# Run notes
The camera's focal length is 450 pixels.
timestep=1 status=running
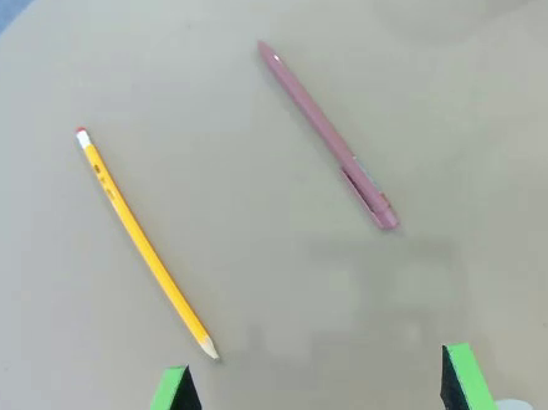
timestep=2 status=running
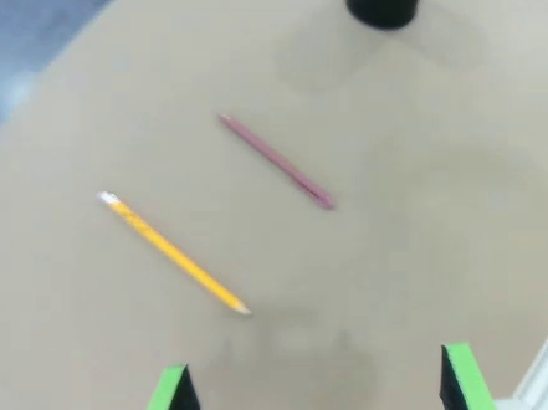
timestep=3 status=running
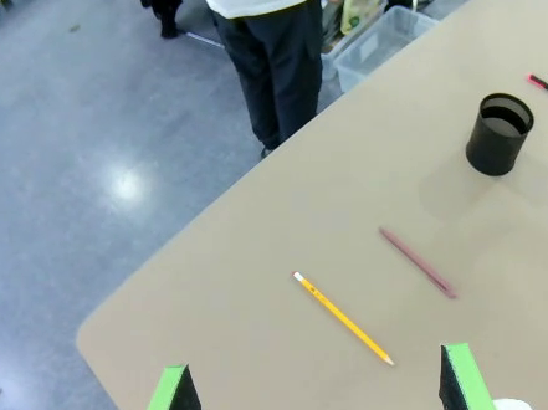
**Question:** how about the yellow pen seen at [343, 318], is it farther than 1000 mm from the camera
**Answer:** no

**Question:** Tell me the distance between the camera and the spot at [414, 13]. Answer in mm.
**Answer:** Depth: 1928 mm.

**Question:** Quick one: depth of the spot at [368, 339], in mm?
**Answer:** Looks like 548 mm.

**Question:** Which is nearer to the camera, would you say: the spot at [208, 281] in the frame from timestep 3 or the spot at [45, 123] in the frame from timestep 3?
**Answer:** The spot at [208, 281] in the frame from timestep 3 is the nearer one.

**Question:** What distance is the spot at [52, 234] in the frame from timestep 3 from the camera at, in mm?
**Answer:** Around 1888 mm.

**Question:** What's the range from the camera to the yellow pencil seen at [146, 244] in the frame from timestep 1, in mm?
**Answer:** Depth: 272 mm.

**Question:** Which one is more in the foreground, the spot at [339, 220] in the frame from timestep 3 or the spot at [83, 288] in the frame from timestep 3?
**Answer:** It looks like the spot at [339, 220] in the frame from timestep 3 is nearer.

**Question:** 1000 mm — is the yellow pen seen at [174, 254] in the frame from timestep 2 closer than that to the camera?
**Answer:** yes

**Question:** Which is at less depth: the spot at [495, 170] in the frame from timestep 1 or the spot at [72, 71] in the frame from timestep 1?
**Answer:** Should be the spot at [495, 170] in the frame from timestep 1.

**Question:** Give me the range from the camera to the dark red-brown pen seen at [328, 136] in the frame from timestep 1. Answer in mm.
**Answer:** 259 mm from the camera.

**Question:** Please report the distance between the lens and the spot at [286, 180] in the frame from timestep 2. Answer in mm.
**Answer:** About 421 mm.

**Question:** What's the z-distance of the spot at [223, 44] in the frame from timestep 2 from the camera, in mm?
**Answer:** The camera is 462 mm from the spot at [223, 44] in the frame from timestep 2.

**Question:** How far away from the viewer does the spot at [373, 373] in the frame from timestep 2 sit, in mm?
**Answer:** 373 mm from the camera.

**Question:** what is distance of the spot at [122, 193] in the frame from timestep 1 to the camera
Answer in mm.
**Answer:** Estimated at 289 mm.

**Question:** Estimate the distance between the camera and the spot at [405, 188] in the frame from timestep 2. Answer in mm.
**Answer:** The spot at [405, 188] in the frame from timestep 2 sits about 414 mm away.

